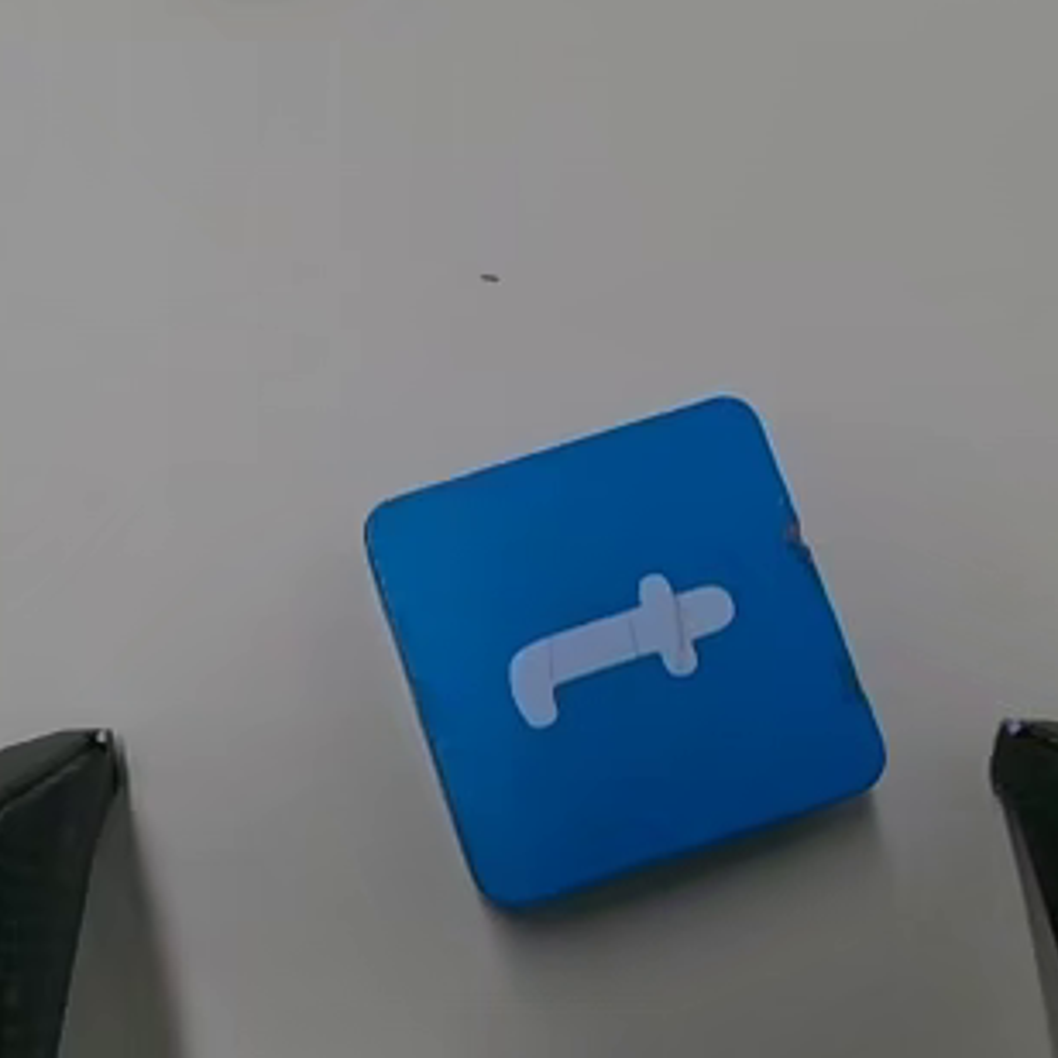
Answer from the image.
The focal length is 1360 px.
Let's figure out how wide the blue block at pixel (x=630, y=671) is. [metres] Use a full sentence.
Edge to edge, the blue block at pixel (x=630, y=671) spans 0.032 metres.
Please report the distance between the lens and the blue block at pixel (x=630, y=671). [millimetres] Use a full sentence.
Measured from the camera, the blue block at pixel (x=630, y=671) is 100 millimetres away.
